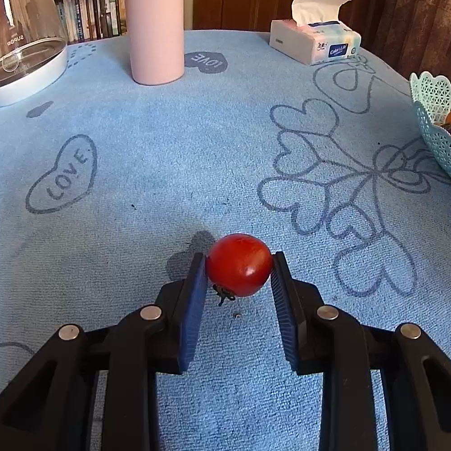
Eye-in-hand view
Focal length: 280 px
**Jaw opening for the red tomato @ (x=237, y=261)? I need it in cm.**
2.7

**The red tomato @ (x=237, y=261) or the mint lattice fruit basket @ (x=435, y=98): which one is farther away from the camera?**
mint lattice fruit basket

**What's the camera depth reading for the tissue pack @ (x=315, y=37)? I need it in cm.**
33.0

